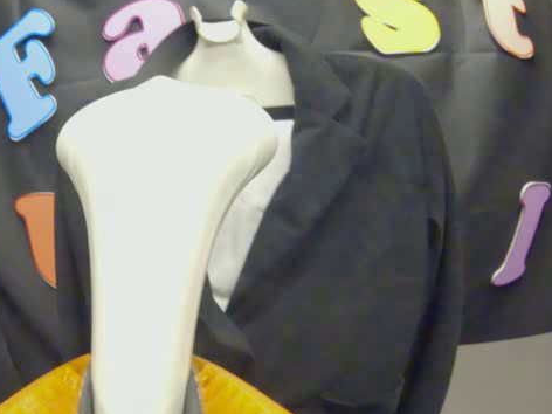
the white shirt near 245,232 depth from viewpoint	14 inches
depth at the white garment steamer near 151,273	5 inches
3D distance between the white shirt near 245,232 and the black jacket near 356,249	4 inches
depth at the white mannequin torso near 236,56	14 inches
